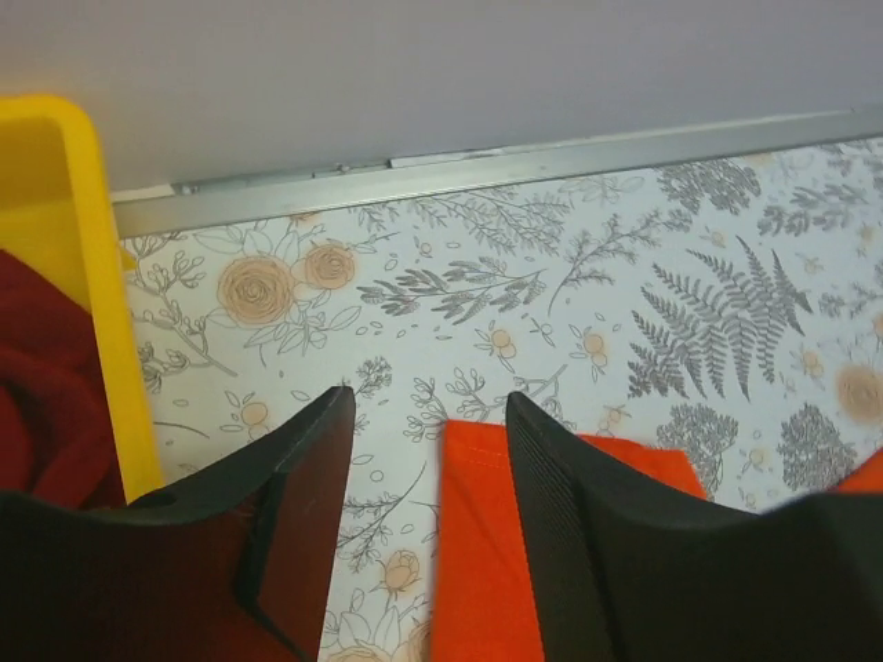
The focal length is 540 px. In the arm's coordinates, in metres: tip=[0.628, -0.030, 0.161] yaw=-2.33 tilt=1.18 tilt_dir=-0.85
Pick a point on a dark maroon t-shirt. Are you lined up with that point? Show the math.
Dark maroon t-shirt: pixel (42, 374)
Where the gripper would land if lowered straight down: (369, 448)
Offset right in the image ≈ -0.143 m
Offset up in the image ≈ 0.023 m
Image right, in the arm's axes = (cos(yaw), sin(yaw)) = (cos(-2.33), sin(-2.33)) = (-0.688, -0.725)
Image up, in the arm's axes = (-sin(yaw), cos(yaw)) = (0.725, -0.688)
Move = offset right × image right + offset up × image up = -0.143 × (-0.688, -0.725) + 0.023 × (0.725, -0.688) = (0.115, 0.088) m
New position = tip + move = (0.628, -0.030) + (0.115, 0.088) = (0.743, 0.058) m
Distance to move = √(0.115² + 0.088²) = 0.145 m
Lined up (within 0.02 m)? 0.145 ≥ 0.02, so no
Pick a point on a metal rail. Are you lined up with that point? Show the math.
Metal rail: pixel (484, 159)
Where the gripper would land if lowered straight down: (369, 448)
Offset right in the image ≈ 0.063 m
Offset up in the image ≈ 0.179 m
Image right, in the arm's axes = (cos(yaw), sin(yaw)) = (cos(-2.33), sin(-2.33)) = (-0.688, -0.725)
Image up, in the arm's axes = (-sin(yaw), cos(yaw)) = (0.725, -0.688)
Move = offset right × image right + offset up × image up = 0.063 × (-0.688, -0.725) + 0.179 × (0.725, -0.688) = (0.086, -0.169) m
New position = tip + move = (0.628, -0.030) + (0.086, -0.169) = (0.714, -0.199) m
Distance to move = √(0.086² + (-0.169)²) = 0.190 m
Lined up (within 0.02 m)? 0.190 ≥ 0.02, so no
